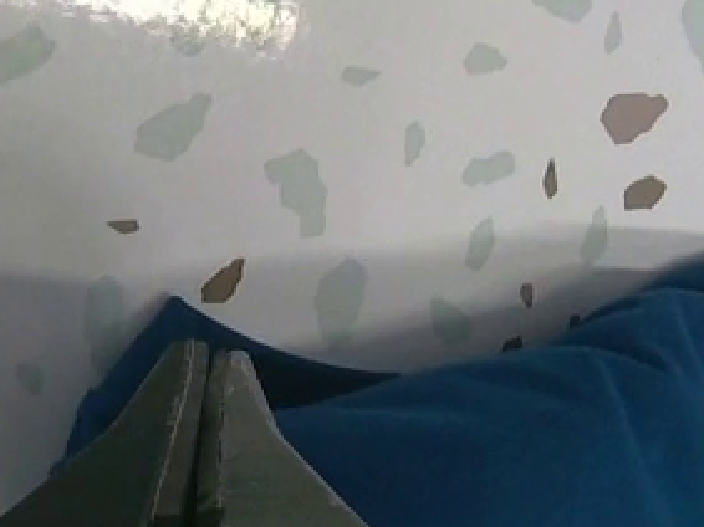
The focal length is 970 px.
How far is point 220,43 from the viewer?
16.4 cm

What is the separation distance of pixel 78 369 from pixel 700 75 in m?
0.160

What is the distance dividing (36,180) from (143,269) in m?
0.026

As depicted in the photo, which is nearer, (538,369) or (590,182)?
(538,369)

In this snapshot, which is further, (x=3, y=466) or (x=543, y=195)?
(x=543, y=195)

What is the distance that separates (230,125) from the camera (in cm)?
17.0

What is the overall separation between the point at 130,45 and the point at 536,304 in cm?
11.5

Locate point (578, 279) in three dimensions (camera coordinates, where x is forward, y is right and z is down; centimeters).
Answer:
(23.2, 5.2, 0.3)

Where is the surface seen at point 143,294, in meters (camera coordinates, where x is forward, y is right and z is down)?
(0.170, -0.037, 0.005)

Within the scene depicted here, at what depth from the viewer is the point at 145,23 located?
15.6 centimetres

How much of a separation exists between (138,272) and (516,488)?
0.242 ft

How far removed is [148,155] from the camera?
0.163 m

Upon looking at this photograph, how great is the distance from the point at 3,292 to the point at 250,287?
0.152ft

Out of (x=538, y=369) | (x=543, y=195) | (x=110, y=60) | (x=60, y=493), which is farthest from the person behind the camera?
(x=543, y=195)

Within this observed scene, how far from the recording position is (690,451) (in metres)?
0.199

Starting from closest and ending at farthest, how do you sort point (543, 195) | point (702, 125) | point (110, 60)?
point (110, 60)
point (543, 195)
point (702, 125)

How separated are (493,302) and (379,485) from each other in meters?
0.072

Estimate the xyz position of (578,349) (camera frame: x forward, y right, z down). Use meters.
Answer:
(0.197, 0.044, 0.017)

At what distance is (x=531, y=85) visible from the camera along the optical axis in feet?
0.677

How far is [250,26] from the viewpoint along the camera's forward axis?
0.166 m

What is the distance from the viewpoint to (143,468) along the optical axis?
0.094 m

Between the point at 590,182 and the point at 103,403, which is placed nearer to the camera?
the point at 103,403

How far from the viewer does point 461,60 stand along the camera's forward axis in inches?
7.65
